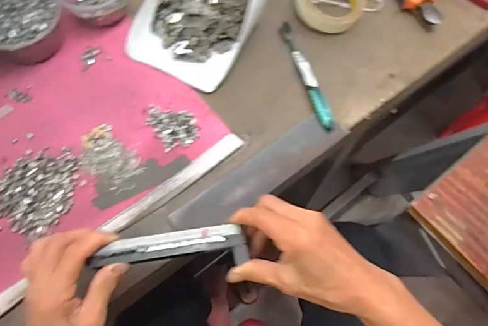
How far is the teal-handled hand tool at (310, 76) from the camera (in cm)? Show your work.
Edges: (282, 23), (331, 130)
True span across the view ≈ 16.1 cm
Apparent span = √((331 - 282)² + (130 - 23)²) = 118 px
Focal length ≈ 370 px
Depth = focal length × true span / apparent span = 370 × 16.1 / 118 = 50.5 cm
